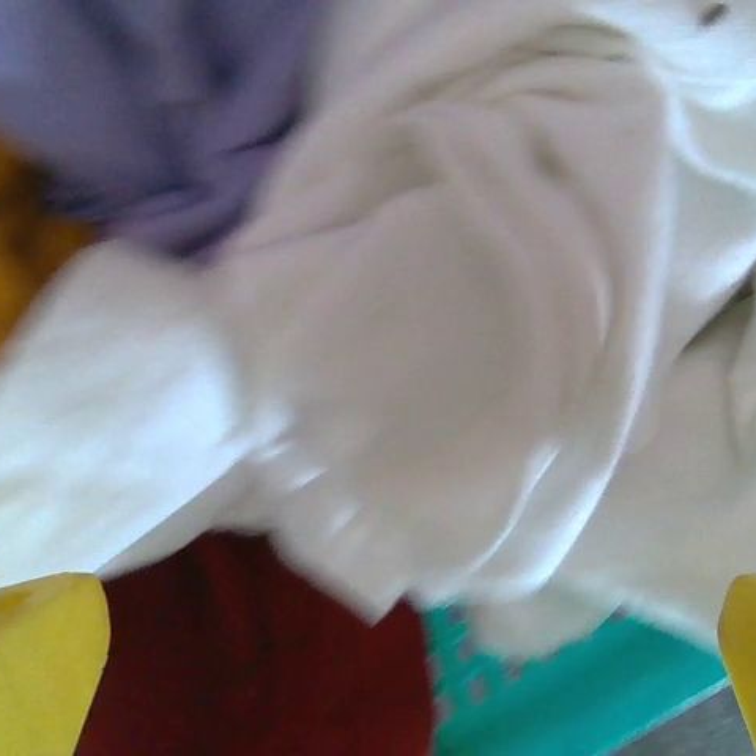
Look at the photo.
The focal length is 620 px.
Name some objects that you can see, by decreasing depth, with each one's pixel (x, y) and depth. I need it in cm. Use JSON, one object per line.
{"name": "dark red cloth", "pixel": [218, 648], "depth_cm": 18.7}
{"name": "teal plastic basket", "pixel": [602, 692], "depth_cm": 14.9}

